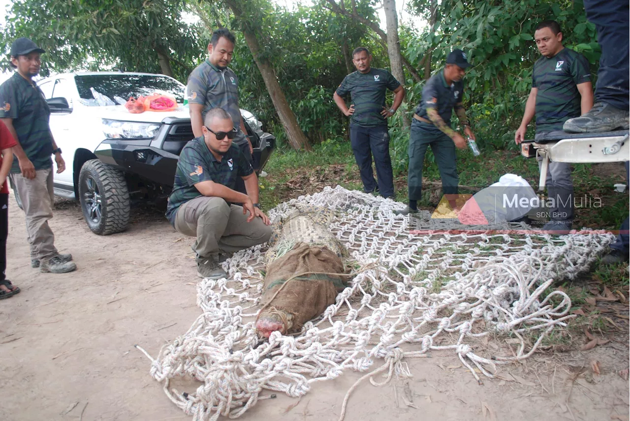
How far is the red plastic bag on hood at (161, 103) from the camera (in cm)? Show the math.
Edges: (143, 102), (176, 102)
Real size ≈ 34.6 cm
Size in pixels = 176 - 143 = 33 px
Focal length ≈ 450 px
Depth = focal length * real size / size in pixels = 450 * 34.6 / 33 = 471.8 cm
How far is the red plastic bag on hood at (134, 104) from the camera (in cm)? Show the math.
Edges: (124, 106), (145, 106)
Real size ≈ 20.7 cm
Size in pixels = 145 - 124 = 21 px
Depth = focal length * real size / size in pixels = 450 * 20.7 / 21 = 443.6 cm
